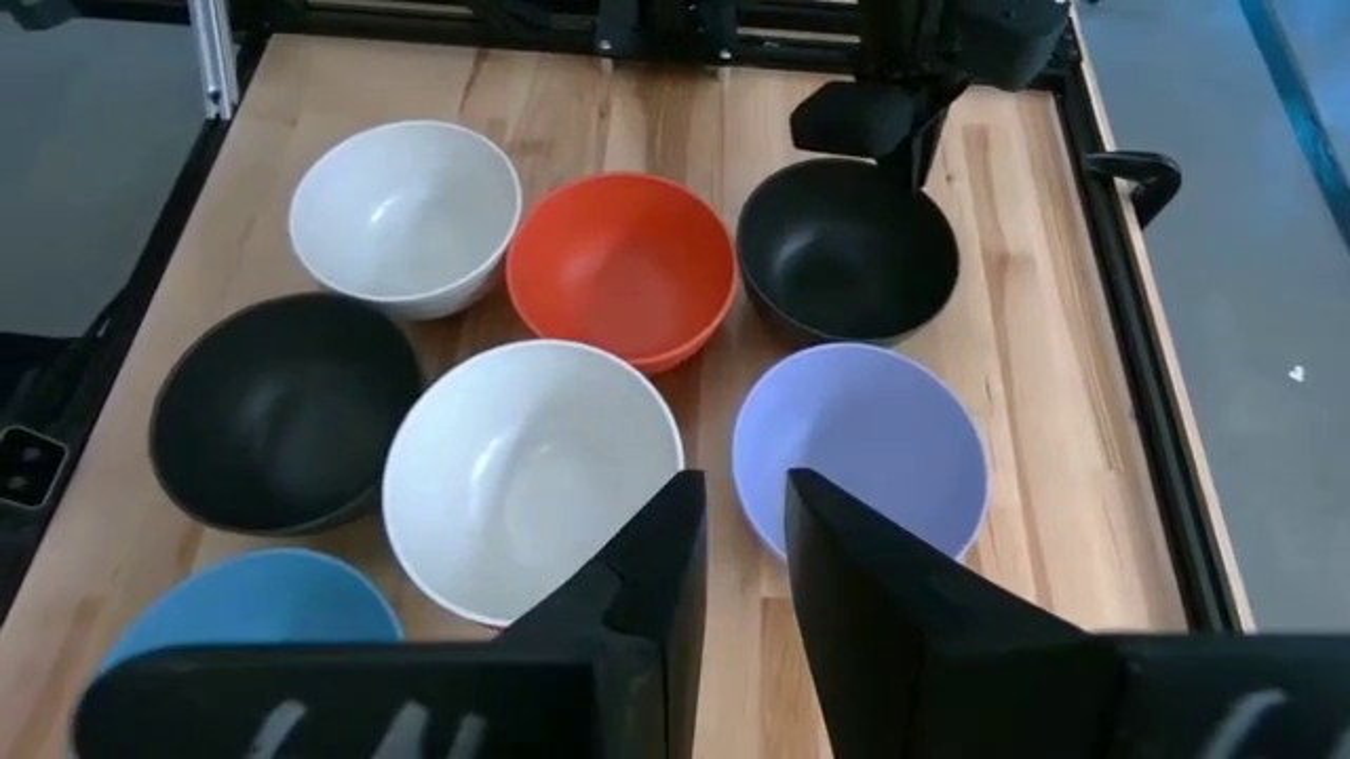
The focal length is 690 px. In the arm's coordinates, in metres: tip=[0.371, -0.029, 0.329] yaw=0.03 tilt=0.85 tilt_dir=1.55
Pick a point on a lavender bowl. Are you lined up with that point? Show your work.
Lavender bowl: pixel (863, 448)
Where the gripper would land if lowered straight down: (679, 678)
Error right in the image ≈ 0.118 m
Error up in the image ≈ 0.138 m
Image right, in the arm's axes = (cos(yaw), sin(yaw)) = (cos(0.03), sin(0.03)) = (1.000, 0.030)
Image up, in the arm's axes = (-sin(yaw), cos(yaw)) = (-0.030, 1.000)
Move = error right * image right + error up * image up = 0.118 * (1.000, 0.030) + 0.138 * (-0.030, 1.000) = (0.114, 0.142) m
Goal = tip + move = (0.371, -0.029) + (0.114, 0.142) = (0.485, 0.113) m
Distance to move = sqrt(0.114^2 + 0.142^2) = 0.182 m
Lined up (within 0.02 m)? 0.182 >= 0.02, so no
